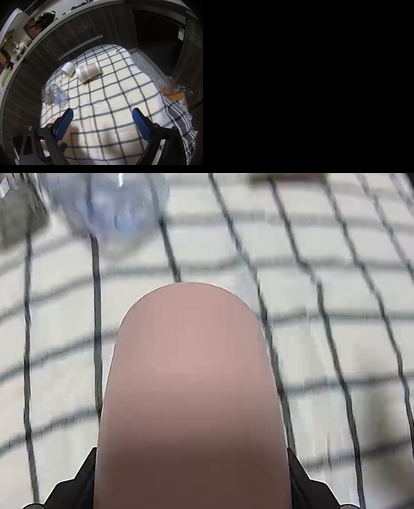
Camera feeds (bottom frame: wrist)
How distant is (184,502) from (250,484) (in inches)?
0.72

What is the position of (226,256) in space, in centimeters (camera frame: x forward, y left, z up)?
(23.6, -1.6, 6.8)

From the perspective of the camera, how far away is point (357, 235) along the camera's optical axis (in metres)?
0.254

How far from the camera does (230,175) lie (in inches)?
10.72

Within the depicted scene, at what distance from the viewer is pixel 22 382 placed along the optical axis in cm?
19.2

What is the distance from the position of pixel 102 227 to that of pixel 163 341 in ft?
0.460

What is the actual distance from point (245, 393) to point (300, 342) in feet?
0.438

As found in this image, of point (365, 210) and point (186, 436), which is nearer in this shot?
point (186, 436)

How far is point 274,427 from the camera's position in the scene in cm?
9.2

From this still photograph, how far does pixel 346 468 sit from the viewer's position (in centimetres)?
18.2

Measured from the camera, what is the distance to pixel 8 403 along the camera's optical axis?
0.186 metres

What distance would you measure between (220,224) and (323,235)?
0.094m

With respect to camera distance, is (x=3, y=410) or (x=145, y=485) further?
(x=3, y=410)

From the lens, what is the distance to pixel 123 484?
7.1cm

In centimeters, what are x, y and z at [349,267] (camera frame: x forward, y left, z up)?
(24.0, -12.4, 6.6)

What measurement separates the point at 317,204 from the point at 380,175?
138 millimetres

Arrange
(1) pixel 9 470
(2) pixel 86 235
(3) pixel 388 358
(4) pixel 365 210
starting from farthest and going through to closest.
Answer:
(4) pixel 365 210 → (2) pixel 86 235 → (3) pixel 388 358 → (1) pixel 9 470

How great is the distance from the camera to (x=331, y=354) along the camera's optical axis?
0.210m

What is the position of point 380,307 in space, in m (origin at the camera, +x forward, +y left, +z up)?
(0.228, -0.148, 0.032)

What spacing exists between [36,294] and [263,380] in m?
0.201

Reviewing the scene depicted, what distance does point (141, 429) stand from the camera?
80 millimetres

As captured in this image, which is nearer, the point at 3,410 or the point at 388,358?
the point at 3,410

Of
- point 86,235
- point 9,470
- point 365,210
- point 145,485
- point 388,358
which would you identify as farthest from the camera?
point 365,210
